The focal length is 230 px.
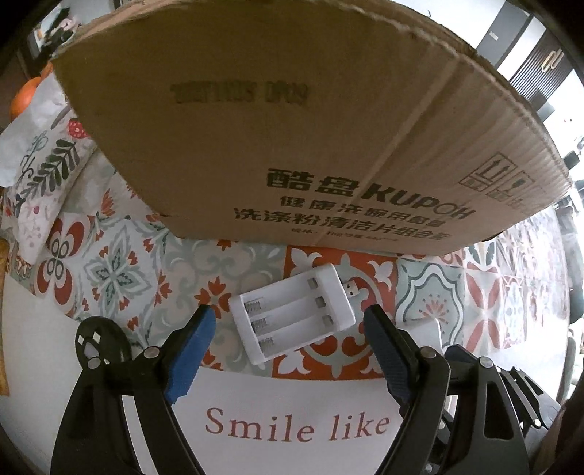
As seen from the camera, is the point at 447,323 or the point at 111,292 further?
the point at 447,323

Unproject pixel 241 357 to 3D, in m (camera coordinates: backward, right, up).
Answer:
(-0.139, -0.033, -0.075)

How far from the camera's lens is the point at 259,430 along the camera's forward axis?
123 mm

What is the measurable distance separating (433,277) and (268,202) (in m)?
0.168

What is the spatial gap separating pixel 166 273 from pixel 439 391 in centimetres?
17.3

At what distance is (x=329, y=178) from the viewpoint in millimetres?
76

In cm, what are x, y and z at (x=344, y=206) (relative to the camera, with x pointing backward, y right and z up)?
(-9.6, 2.5, 1.9)

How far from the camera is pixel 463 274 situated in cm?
17.9

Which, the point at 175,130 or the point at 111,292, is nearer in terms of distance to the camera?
the point at 175,130

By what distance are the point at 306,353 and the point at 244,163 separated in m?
0.129

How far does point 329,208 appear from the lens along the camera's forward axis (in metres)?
0.099

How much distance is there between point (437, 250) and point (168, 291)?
0.211 metres

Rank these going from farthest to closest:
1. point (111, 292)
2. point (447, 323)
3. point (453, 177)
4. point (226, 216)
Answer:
point (447, 323) > point (111, 292) > point (226, 216) > point (453, 177)

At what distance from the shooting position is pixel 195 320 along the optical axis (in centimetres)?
9.7

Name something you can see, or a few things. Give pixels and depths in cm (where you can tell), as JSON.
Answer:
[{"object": "white USB battery charger", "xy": [293, 313], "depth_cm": 14.5}, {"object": "folded floral cloth", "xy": [40, 172]}, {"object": "brown KUPOH cardboard box", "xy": [310, 139], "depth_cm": 5.8}]

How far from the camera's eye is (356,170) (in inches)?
2.76

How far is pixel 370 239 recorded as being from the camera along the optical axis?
138mm

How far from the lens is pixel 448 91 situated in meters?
0.032
